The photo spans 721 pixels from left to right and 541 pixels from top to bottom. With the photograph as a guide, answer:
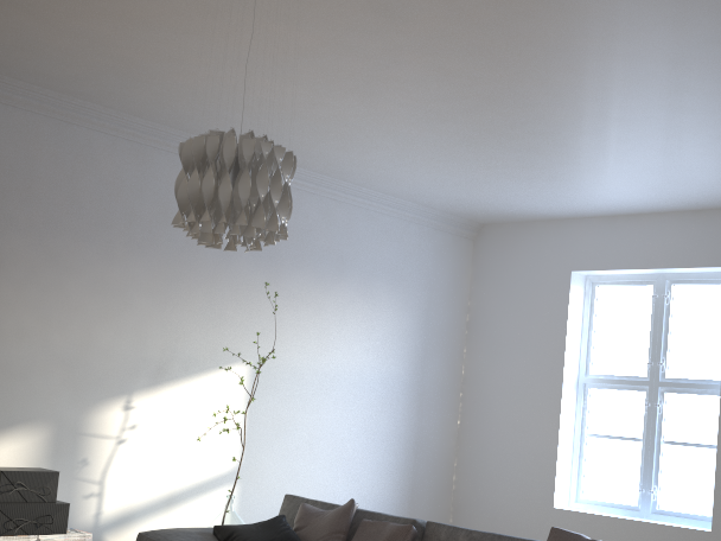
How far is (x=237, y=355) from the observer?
6.57m

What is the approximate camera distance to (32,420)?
5.58 meters

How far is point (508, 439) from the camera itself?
776cm

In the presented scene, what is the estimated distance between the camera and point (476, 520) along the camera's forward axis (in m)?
7.85

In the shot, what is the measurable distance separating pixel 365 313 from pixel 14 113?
2814mm

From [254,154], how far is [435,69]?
1734 millimetres

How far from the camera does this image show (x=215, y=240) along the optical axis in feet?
10.6

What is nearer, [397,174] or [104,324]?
[104,324]

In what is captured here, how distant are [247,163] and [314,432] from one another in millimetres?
4196

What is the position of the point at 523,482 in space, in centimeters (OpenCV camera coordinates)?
(120, 155, 760)

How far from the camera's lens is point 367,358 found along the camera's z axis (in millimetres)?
7400

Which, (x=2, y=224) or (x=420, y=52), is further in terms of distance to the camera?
(x=2, y=224)

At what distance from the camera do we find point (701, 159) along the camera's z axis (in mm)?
5710

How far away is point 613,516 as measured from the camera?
7051mm

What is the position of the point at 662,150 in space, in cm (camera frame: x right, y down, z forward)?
(161, -64, 560)

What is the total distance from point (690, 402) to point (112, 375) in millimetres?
3834

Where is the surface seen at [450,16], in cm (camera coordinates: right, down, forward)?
(34, -96, 404)

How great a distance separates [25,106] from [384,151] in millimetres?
1988

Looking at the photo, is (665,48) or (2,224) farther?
(2,224)

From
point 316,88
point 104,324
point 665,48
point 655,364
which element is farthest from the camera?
point 655,364

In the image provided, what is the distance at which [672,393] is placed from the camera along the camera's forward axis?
23.5ft

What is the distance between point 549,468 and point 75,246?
12.1 feet

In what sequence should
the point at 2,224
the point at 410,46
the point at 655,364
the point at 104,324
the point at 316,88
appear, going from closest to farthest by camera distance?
the point at 410,46 < the point at 316,88 < the point at 2,224 < the point at 104,324 < the point at 655,364
